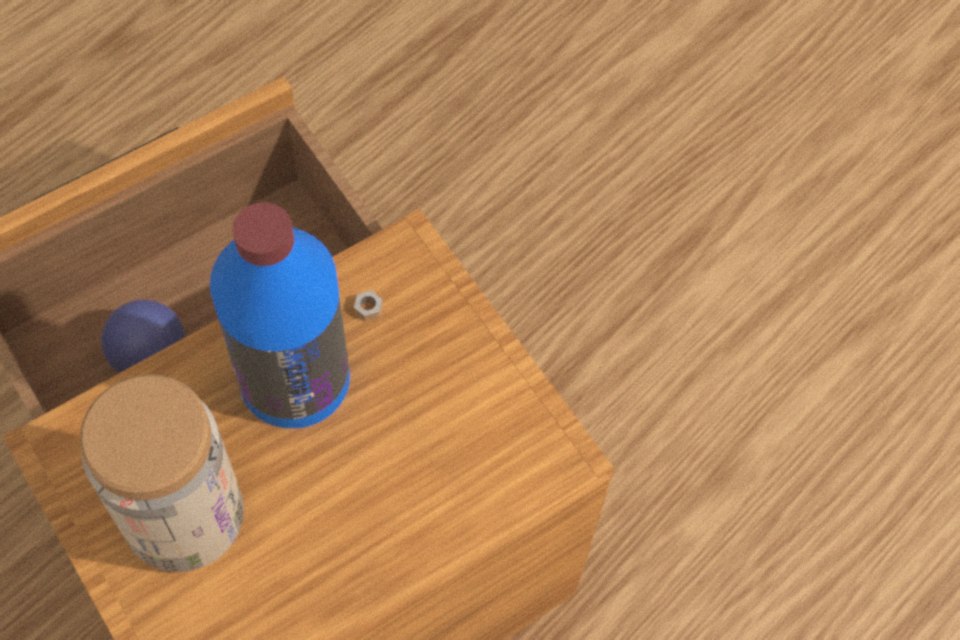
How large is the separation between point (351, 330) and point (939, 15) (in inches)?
29.12

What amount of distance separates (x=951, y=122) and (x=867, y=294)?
0.668ft

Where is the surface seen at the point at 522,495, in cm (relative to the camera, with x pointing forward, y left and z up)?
(84.0, -2.5, -10.5)

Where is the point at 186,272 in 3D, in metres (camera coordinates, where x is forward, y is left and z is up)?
(1.033, 0.215, 0.035)

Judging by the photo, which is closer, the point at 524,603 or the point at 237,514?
the point at 237,514

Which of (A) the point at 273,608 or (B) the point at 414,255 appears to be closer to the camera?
(A) the point at 273,608

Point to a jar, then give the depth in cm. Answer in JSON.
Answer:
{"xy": [162, 472], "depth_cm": 70.3}

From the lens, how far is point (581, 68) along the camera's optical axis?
4.236 feet

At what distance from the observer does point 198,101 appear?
49.74 inches

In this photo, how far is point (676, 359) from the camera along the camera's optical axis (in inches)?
45.58

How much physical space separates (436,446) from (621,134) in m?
0.496

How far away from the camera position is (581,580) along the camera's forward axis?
107.0cm

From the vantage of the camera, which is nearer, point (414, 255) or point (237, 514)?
point (237, 514)

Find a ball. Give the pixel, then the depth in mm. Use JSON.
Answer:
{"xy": [139, 333], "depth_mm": 948}

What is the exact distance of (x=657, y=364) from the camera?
45.48 inches

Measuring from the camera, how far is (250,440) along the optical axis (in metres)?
0.852

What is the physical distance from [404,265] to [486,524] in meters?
0.182

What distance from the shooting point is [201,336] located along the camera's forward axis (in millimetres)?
883

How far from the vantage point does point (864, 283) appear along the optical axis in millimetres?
1195
